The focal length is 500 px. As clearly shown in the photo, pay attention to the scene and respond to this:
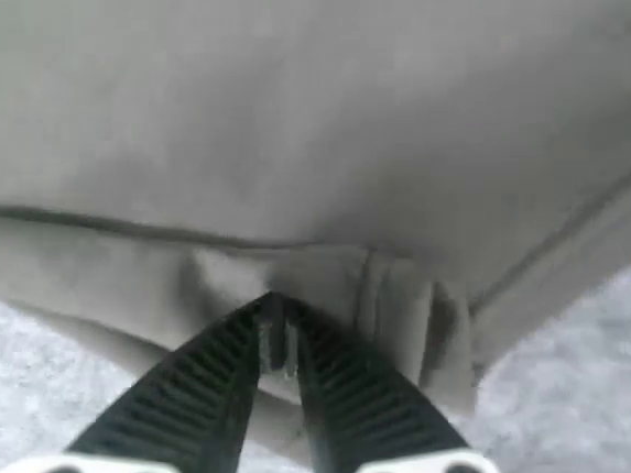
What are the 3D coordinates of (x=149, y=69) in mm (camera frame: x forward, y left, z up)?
(103, 34, 35)

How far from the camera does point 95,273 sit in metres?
0.127

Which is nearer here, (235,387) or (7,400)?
(235,387)

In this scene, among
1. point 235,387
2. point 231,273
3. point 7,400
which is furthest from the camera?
point 7,400

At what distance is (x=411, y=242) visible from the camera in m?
0.118

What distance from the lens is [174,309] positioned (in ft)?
0.422

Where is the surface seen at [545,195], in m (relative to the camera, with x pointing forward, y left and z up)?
(0.107, -0.050, 0.009)

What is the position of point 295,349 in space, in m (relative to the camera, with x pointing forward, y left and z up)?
(0.120, 0.005, -0.027)

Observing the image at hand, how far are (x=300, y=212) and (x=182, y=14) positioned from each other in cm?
4.8

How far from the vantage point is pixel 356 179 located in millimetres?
110

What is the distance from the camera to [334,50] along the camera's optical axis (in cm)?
9.6

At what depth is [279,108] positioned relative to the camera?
0.104 metres

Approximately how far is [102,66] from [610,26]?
0.098 meters

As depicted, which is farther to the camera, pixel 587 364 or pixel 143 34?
pixel 587 364

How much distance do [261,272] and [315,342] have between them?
2.3cm

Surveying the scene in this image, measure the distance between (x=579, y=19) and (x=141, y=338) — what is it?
0.413ft

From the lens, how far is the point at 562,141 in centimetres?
10.1

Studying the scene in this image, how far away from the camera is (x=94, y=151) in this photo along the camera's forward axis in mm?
114

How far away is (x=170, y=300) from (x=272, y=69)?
64 mm

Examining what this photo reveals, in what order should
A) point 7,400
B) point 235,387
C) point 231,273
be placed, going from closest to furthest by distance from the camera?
point 235,387 < point 231,273 < point 7,400

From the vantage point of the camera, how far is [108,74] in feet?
0.342

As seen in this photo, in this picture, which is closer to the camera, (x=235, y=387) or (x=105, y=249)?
(x=235, y=387)

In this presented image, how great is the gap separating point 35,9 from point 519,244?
0.369 ft
